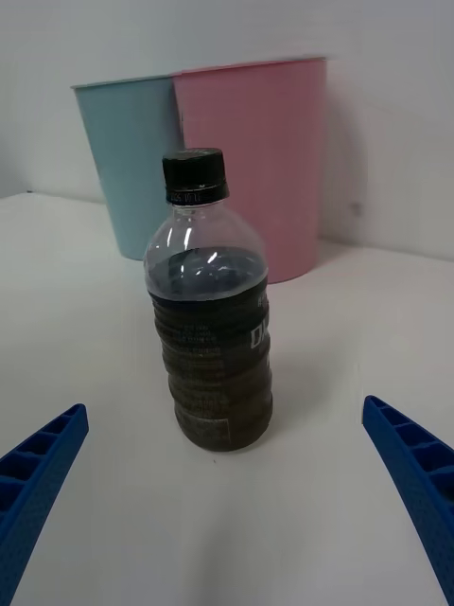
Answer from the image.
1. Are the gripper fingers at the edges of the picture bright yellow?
No, they're dark blue.
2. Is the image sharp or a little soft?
It is a little soft, with fine details such as small print hard to make out.
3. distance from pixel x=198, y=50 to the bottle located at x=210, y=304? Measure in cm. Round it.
roughly 48 centimetres
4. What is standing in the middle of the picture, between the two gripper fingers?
It is a plastic bottle partly filled with a dark liquid.
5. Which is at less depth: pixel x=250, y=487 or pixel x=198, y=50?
pixel x=250, y=487
